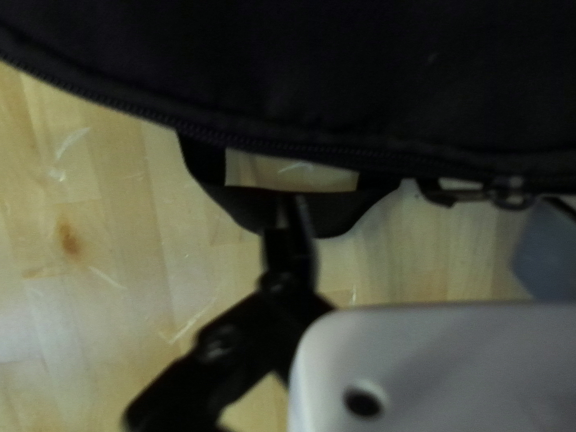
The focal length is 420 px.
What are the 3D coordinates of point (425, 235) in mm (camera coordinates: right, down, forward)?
(81, 12, 260)

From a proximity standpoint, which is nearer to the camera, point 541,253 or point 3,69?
point 541,253

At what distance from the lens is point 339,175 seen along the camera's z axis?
0.786 feet

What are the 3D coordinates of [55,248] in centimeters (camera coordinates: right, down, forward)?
(-13.5, 1.9, 23.1)

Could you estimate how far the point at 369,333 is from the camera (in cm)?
7.6

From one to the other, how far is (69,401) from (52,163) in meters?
0.159

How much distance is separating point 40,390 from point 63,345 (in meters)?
0.038

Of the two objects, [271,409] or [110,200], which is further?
[271,409]

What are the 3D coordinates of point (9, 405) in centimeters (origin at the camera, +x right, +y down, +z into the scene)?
(-18.2, 12.4, 26.0)

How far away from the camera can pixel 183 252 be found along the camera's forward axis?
0.242 m

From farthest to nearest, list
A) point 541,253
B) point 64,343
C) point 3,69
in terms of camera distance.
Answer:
1. point 64,343
2. point 3,69
3. point 541,253

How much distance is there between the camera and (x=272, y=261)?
0.122m

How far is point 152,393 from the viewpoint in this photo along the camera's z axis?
86 mm

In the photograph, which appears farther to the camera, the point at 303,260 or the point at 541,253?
the point at 541,253

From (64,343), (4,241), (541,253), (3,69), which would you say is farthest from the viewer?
(64,343)

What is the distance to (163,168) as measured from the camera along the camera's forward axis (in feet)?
0.740

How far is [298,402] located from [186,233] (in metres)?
0.181

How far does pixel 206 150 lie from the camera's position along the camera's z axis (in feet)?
0.723

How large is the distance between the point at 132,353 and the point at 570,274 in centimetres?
23.1

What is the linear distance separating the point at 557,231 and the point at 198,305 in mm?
186

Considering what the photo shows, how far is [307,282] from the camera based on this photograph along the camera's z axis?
11.0 centimetres

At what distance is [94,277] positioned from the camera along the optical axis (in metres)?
0.240

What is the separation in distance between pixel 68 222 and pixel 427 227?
0.209 metres
